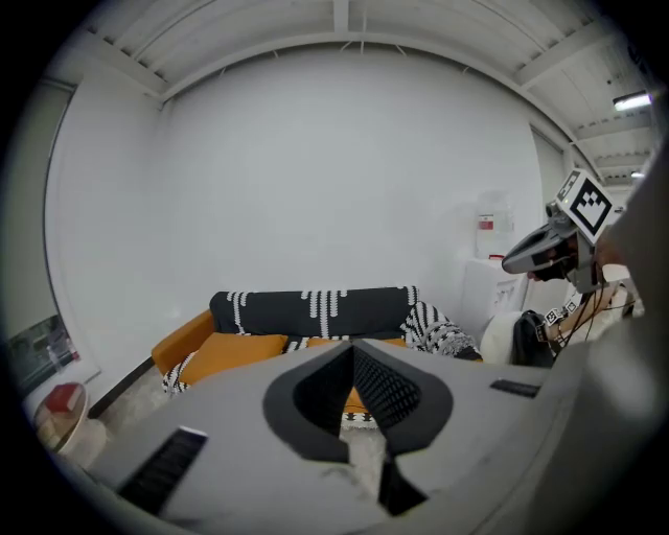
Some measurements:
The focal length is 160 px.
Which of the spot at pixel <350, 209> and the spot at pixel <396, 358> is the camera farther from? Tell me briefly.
The spot at pixel <350, 209> lies farther out.

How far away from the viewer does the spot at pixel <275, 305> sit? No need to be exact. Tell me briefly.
It's about 0.98m away.

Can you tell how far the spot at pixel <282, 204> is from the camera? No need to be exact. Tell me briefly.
About 0.94m from the camera.

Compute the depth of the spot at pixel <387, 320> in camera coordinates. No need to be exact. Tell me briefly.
The depth is 0.96m.

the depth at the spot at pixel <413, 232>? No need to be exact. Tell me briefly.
The depth is 0.96m.

